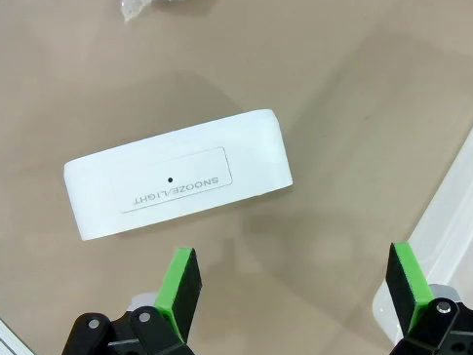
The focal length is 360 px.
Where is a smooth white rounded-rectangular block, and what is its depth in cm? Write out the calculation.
Location: (216, 163)
Endpoints: (166, 134), (188, 214)
Span in pixels = sqrt((188 - 166)^2 + (214 - 134)^2) = 83 px
Real span ≈ 4.6 cm
Distance = focal length * real span / span in pixels = 360 * 4.6 / 83 = 20.0 cm
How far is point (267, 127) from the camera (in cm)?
20.2
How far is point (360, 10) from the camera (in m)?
0.30
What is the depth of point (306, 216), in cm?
26.7
